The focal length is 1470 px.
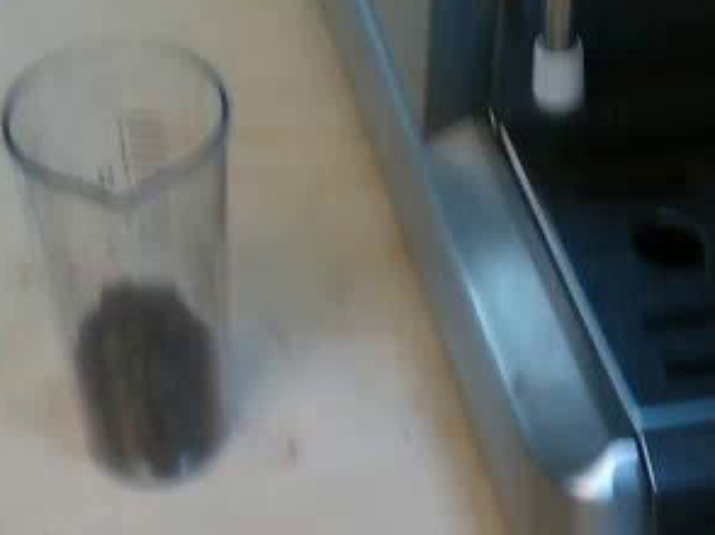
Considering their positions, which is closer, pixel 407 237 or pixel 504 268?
pixel 504 268

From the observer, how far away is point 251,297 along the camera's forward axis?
0.442 m

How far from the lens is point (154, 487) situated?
1.292 ft

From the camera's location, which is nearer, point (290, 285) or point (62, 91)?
point (62, 91)

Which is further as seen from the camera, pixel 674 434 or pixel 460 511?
pixel 460 511

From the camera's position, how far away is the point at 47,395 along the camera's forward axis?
1.362 ft

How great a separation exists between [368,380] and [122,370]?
86mm

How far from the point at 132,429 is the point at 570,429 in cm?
11.3

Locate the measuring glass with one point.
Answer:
(117,256)

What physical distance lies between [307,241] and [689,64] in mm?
124

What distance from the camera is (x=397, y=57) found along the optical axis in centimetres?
43.0

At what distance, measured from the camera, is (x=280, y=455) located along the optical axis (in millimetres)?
402

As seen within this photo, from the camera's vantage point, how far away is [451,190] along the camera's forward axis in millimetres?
400

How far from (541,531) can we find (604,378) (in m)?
0.039

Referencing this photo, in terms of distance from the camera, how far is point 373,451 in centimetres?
40.4

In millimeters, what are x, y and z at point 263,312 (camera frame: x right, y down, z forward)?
(-28, 13, 438)

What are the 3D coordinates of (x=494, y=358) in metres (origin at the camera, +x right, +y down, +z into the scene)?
(0.033, 0.022, 0.361)

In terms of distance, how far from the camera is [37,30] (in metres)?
0.532
